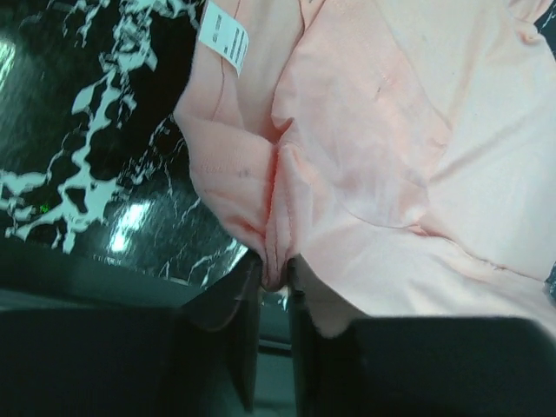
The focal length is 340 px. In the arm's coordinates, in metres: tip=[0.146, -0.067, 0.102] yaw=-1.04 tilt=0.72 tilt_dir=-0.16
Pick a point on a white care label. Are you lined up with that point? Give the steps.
White care label: pixel (222, 34)
Spot straight below the gripper: (274, 255)
Offset right in the image ≈ 0.013 m (as if seen from straight overhead; perspective puts the point's pixel left of the landing spot)
Offset up in the image ≈ 0.100 m
Image right, in the arm's axes = (cos(yaw), sin(yaw)) = (cos(-1.04), sin(-1.04)) = (0.506, -0.862)
Image up, in the arm's axes = (-sin(yaw), cos(yaw)) = (0.862, 0.506)
Move = offset right × image right + offset up × image up = 0.013 × (0.506, -0.862) + 0.100 × (0.862, 0.506) = (0.093, 0.039) m
Target = tip + move = (0.146, -0.067) + (0.093, 0.039) = (0.239, -0.028) m
Distance to move = √(0.093² + 0.039²) = 0.101 m
Lined up (within 0.02 m)? 0.101 ≥ 0.02, so no
